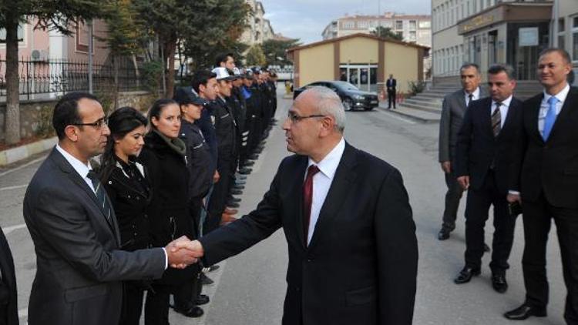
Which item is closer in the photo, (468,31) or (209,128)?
(209,128)

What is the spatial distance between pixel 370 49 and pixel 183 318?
163 feet

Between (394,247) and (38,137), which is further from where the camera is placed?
(38,137)

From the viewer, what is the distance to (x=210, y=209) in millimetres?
6785

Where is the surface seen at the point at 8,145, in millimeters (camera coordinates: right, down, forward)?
(-6088, -377, 13172)

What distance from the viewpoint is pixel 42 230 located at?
2580 millimetres

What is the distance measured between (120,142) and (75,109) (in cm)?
89

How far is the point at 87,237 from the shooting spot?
2.60m

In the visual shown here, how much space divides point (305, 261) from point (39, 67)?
15.0 meters

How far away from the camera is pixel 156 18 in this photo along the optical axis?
90.2ft

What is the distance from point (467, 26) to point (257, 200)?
1319 inches

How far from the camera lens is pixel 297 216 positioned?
2756 mm

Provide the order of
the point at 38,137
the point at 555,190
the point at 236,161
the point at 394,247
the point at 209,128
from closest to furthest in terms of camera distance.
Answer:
the point at 394,247 < the point at 555,190 < the point at 209,128 < the point at 236,161 < the point at 38,137

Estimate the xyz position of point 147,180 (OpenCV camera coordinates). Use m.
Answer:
(-0.89, 0.11, 3.82)

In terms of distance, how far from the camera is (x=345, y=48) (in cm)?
5291

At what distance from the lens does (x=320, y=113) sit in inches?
106

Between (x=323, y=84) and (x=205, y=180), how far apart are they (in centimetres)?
2978

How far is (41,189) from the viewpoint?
257 cm

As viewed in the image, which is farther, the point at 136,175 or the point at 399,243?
the point at 136,175

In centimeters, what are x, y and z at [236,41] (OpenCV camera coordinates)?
(-302, -695, 3469)

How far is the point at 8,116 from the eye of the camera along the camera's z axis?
13250 mm

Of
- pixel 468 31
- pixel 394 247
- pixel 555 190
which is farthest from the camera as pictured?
pixel 468 31

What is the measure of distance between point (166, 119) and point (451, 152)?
374 cm
